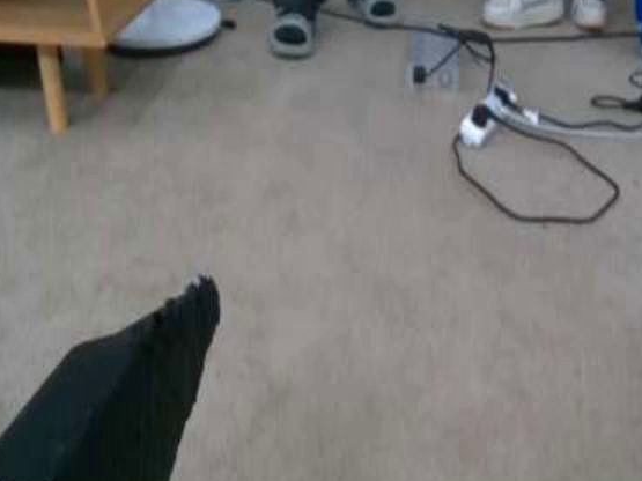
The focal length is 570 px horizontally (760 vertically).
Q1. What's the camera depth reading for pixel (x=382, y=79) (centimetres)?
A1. 144.0 cm

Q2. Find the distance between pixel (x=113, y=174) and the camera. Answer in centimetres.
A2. 111.3 cm

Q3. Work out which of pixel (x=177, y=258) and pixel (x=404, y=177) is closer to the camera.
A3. pixel (x=177, y=258)

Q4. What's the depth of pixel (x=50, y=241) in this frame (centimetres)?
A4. 96.4 cm

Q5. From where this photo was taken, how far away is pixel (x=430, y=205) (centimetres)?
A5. 101.1 cm

